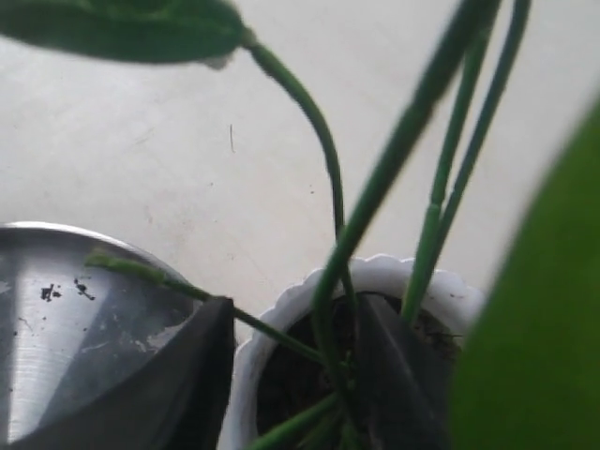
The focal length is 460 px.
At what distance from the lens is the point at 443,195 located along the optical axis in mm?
293

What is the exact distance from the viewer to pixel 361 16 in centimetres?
32.8

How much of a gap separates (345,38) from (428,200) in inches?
4.96

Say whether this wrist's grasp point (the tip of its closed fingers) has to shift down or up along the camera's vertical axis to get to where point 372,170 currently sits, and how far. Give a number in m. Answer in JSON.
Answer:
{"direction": "up", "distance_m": 0.055}

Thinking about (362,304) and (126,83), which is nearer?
(362,304)

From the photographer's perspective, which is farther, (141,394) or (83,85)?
(83,85)

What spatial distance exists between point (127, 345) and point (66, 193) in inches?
3.95

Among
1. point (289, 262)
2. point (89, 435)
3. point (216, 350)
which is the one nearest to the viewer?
point (89, 435)

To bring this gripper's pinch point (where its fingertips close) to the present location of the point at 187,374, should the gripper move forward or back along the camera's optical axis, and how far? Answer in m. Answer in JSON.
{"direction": "back", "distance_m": 0.041}

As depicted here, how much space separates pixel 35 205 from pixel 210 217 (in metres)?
0.102

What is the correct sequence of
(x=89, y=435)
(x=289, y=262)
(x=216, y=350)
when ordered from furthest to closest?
(x=289, y=262) > (x=216, y=350) > (x=89, y=435)

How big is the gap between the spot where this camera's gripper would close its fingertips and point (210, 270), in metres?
0.160

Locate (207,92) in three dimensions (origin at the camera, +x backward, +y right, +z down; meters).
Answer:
(-0.303, -0.060, -0.074)

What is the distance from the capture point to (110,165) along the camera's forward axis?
285 mm

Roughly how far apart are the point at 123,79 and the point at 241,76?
0.076 m

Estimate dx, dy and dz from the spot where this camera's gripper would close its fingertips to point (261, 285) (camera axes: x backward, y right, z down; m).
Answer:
(-0.151, -0.022, 0.015)

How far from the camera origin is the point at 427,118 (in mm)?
310

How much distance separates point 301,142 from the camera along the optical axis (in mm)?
299

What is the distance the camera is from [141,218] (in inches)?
10.92

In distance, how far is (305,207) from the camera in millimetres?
287

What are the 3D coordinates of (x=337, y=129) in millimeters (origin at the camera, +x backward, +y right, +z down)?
(-303, 25, -50)

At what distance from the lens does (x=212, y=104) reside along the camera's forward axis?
0.988 ft

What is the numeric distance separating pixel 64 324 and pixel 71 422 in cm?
20.6

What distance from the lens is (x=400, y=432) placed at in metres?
0.081

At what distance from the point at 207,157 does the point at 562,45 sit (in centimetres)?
26.3

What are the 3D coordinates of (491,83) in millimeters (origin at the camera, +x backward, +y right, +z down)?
(-321, 133, -84)

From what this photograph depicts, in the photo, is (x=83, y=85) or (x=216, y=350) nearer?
(x=216, y=350)
